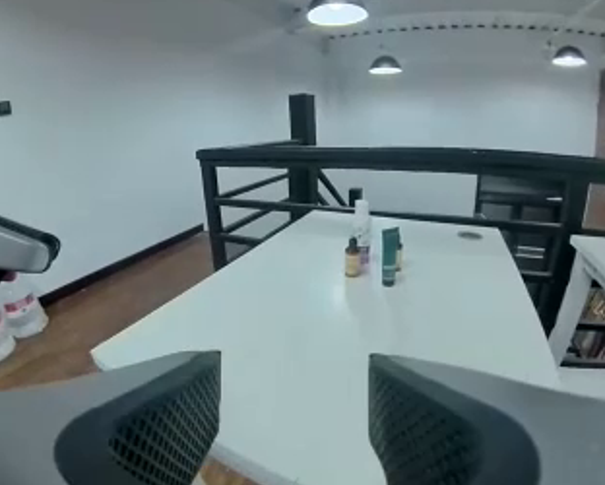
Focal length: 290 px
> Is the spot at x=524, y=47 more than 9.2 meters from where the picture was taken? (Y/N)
N
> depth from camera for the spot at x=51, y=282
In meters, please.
The distance from the camera to the spot at x=51, y=282 is 1.78 meters.
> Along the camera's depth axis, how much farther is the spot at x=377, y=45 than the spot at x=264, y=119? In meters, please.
Seen from the camera, the spot at x=377, y=45 lies further off than the spot at x=264, y=119 by about 1.19 meters.
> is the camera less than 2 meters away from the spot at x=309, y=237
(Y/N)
Y
